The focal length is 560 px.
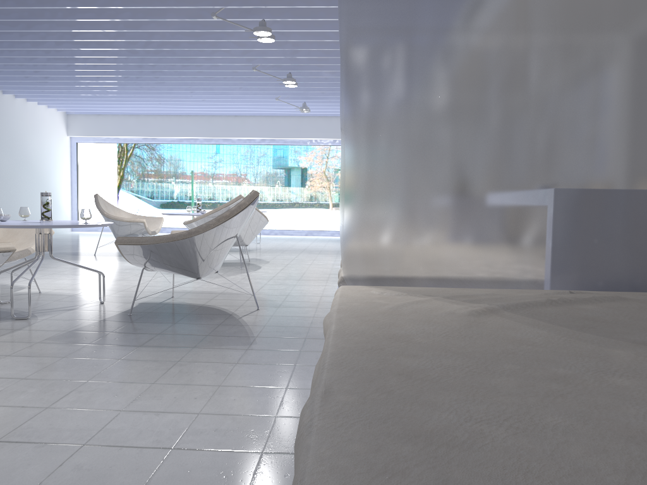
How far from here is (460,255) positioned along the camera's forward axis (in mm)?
2077

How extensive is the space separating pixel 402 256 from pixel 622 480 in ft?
4.94

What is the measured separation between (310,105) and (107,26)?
4877 millimetres

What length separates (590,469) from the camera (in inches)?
22.8

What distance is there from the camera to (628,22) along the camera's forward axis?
198cm

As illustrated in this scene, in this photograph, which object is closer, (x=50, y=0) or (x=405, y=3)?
(x=405, y=3)

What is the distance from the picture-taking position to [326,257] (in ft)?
23.4

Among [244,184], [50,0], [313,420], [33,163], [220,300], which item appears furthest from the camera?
[244,184]

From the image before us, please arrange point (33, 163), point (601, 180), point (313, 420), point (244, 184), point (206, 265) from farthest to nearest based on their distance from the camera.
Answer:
point (244, 184), point (33, 163), point (206, 265), point (601, 180), point (313, 420)

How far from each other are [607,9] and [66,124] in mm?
11701

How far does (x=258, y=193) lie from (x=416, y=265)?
1667mm

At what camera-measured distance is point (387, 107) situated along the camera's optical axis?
6.67ft

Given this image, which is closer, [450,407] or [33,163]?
[450,407]

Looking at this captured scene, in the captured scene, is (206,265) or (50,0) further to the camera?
(50,0)

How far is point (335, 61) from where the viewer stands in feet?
23.4

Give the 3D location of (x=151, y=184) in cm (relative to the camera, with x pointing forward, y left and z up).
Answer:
(1348, 414, 139)

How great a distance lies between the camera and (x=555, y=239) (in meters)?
2.02

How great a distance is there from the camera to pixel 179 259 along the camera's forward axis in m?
3.26

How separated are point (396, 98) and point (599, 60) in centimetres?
71

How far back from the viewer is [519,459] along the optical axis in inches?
23.9

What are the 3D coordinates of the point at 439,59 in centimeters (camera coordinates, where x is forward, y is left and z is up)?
(201, -42, 66)

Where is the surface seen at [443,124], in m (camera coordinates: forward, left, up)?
(2.01, -0.43, 0.42)

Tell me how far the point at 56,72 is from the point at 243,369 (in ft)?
24.2
